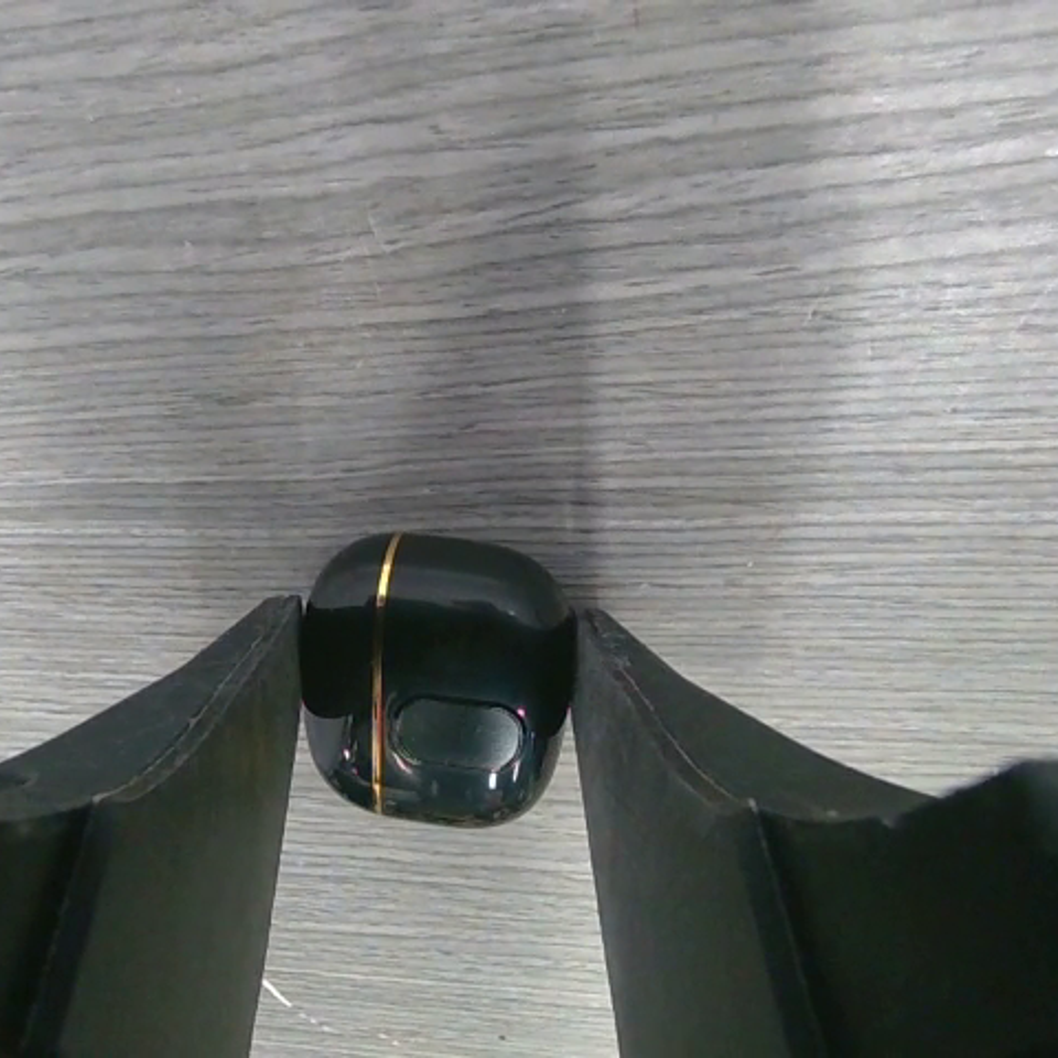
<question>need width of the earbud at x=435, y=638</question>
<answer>approx. 3.6cm</answer>
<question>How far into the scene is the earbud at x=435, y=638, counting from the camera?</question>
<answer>approx. 12.9cm</answer>
